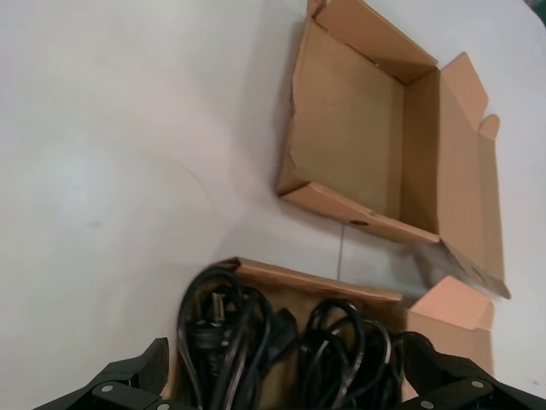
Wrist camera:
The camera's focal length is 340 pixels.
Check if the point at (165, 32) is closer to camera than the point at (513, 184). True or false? True.
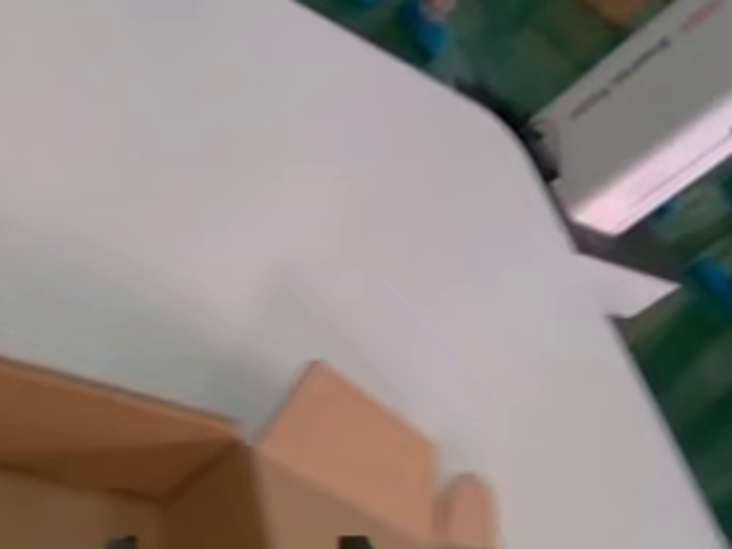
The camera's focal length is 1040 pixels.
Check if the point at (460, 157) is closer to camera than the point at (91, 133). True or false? False.
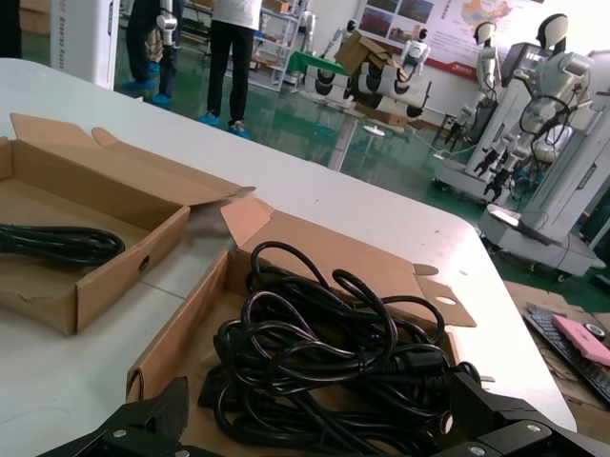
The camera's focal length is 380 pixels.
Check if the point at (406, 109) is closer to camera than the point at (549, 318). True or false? False.
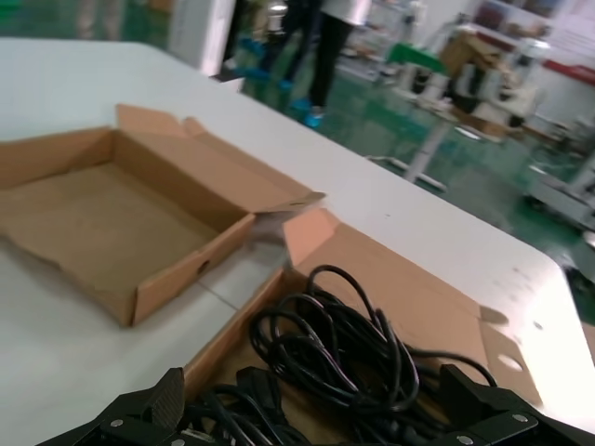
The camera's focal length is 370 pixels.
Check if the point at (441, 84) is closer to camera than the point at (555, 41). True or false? True.
